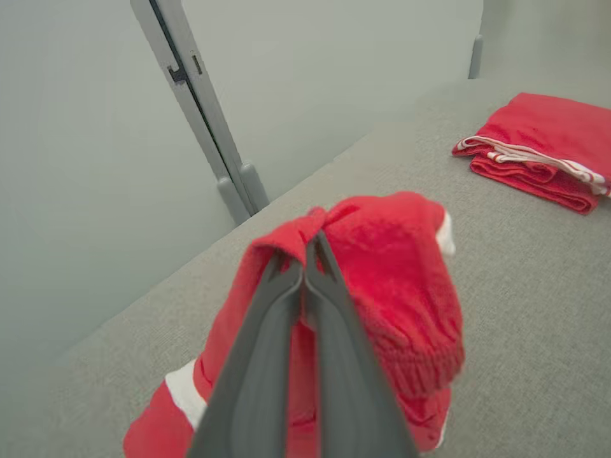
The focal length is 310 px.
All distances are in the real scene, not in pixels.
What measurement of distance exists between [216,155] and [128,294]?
0.387 meters

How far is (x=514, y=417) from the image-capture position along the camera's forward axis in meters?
0.227

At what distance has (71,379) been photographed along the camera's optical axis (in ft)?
1.013

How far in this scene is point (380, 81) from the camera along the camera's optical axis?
94.7 centimetres

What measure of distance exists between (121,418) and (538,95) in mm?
667

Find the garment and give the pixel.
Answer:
[388, 266]

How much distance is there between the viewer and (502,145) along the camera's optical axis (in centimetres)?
38.3

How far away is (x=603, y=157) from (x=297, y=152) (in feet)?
2.092

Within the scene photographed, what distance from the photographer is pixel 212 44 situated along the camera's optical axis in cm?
57.9

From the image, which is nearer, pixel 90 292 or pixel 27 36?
pixel 27 36

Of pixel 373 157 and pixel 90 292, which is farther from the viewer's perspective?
pixel 90 292

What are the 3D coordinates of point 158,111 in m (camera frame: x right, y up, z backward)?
(-0.282, 0.226, -0.577)

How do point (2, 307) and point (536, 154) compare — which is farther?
point (2, 307)

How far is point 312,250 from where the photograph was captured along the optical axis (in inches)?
3.77

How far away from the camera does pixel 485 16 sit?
1.202 meters

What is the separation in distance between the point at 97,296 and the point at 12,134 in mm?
367

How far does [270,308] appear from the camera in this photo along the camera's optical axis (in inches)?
2.92

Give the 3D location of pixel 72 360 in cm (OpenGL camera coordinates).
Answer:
(-25.6, -14.5, -32.7)
